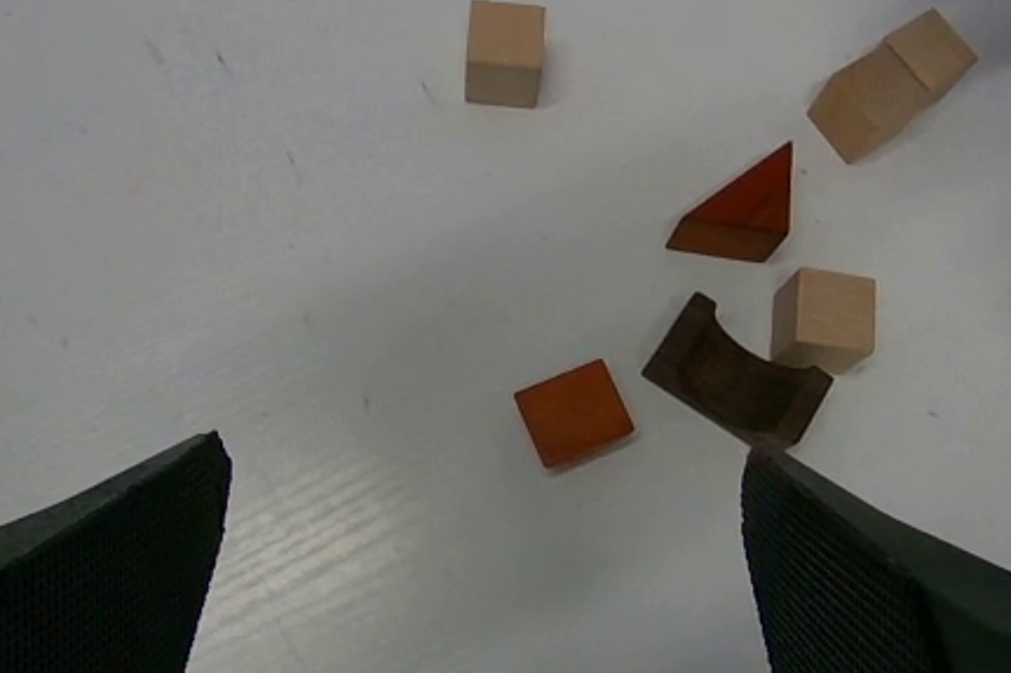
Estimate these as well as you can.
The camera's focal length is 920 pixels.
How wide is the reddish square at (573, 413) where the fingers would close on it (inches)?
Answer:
1.4 inches.
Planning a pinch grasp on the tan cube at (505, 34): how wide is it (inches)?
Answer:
1.2 inches.
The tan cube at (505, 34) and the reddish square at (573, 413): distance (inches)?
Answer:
6.0 inches.
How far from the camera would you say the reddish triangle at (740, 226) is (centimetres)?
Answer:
34.8 centimetres.
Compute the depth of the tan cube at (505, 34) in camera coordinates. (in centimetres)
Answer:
36.4 centimetres.
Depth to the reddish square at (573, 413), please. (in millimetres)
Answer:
333 millimetres.
